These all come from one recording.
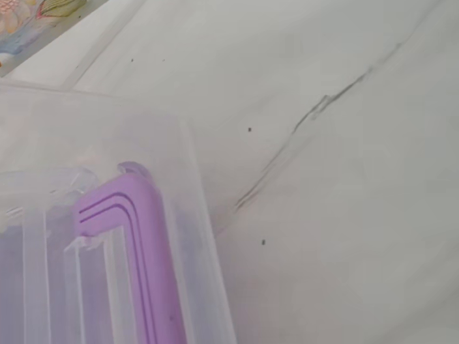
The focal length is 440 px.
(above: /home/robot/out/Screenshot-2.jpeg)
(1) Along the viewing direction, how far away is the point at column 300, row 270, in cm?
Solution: 30.6 centimeters
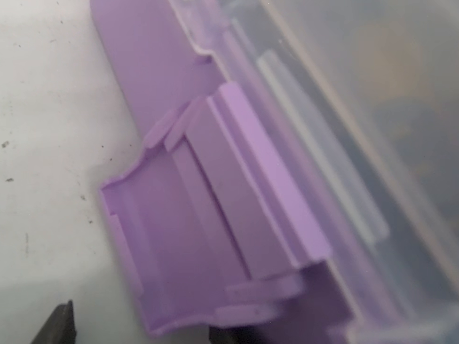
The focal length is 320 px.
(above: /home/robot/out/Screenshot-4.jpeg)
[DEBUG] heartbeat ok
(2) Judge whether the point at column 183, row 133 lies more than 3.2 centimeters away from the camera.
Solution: yes
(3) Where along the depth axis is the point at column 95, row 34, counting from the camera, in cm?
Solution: 13.7 centimeters
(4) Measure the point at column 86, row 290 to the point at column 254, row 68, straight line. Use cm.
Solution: 8.4 centimeters
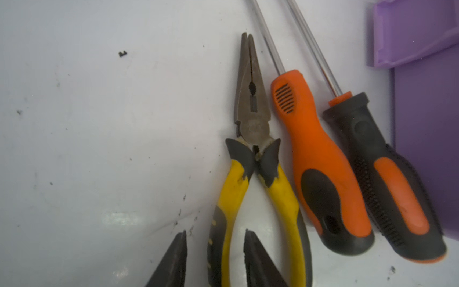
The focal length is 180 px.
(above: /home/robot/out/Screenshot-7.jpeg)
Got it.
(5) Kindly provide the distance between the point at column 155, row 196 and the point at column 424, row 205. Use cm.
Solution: 14.8 centimeters
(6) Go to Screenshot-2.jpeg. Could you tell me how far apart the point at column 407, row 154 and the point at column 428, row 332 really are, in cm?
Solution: 9.4 centimeters
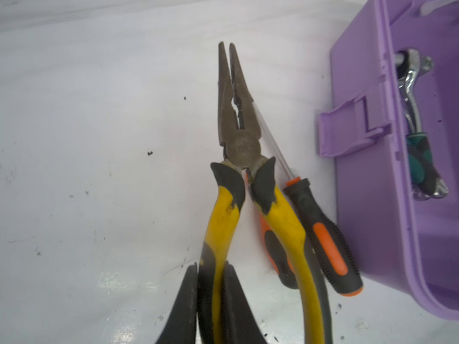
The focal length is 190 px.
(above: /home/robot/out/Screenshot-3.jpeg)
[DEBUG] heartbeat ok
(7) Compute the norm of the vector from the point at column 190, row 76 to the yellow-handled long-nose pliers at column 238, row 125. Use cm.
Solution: 14.1 centimeters
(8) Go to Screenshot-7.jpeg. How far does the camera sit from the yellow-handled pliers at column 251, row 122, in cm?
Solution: 11.0 centimeters
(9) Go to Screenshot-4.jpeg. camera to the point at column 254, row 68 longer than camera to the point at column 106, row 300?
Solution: no
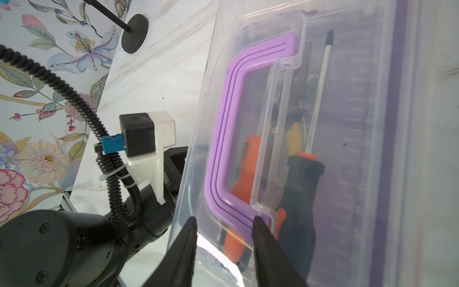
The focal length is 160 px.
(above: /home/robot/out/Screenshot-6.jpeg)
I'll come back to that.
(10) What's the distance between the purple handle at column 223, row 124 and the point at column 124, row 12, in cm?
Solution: 73.7 centimeters
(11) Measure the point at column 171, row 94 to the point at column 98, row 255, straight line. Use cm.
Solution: 28.6 centimeters
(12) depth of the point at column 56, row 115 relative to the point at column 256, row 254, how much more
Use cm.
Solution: 42.9 centimeters
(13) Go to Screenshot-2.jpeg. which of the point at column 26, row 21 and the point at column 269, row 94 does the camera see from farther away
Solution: the point at column 26, row 21
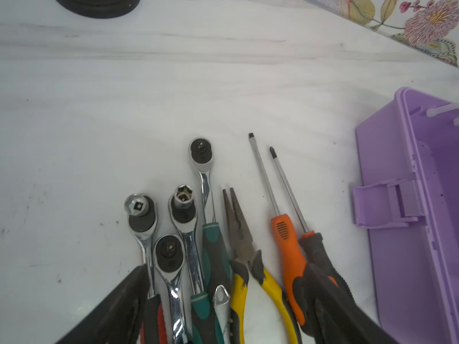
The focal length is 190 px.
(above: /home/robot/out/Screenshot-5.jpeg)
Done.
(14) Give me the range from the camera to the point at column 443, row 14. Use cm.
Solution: 38.3 centimeters
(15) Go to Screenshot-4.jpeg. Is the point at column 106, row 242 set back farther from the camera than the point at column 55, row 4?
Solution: no
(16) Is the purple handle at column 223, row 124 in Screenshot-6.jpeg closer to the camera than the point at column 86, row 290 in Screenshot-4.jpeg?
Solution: no
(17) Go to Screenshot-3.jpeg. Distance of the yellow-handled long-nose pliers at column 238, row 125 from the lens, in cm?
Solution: 10.5 centimeters
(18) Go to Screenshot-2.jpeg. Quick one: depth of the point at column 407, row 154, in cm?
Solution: 30.2 centimeters
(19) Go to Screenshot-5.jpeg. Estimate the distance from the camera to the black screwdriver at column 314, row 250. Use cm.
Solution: 20.0 centimeters
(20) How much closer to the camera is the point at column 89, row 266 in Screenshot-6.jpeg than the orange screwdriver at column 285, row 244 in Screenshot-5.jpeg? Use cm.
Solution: 7.1 centimeters
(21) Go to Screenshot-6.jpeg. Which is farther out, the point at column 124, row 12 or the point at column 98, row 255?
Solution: the point at column 124, row 12
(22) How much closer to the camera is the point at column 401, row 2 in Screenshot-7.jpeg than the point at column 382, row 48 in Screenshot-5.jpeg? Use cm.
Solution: 24.8 centimeters
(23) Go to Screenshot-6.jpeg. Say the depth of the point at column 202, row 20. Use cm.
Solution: 35.0 centimeters
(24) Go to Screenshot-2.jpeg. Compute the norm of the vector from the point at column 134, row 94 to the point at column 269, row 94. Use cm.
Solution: 13.7 centimeters
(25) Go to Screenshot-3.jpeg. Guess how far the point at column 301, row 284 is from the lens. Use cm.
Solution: 9.6 centimeters
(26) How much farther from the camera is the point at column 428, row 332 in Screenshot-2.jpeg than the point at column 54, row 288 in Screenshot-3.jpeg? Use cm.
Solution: 12.3 centimeters
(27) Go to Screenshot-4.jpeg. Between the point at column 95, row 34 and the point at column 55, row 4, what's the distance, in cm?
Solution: 2.5 centimeters
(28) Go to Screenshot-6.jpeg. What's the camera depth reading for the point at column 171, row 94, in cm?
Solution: 35.6 centimeters
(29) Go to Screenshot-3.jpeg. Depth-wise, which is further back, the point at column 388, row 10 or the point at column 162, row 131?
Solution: the point at column 388, row 10
